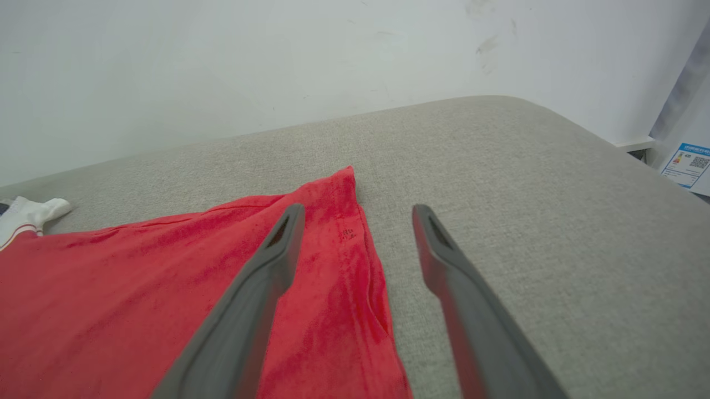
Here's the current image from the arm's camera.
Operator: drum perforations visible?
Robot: No.
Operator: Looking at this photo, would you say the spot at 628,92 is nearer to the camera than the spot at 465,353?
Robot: No.
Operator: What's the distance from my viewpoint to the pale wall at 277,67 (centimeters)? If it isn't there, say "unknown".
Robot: Approximately 51 cm.
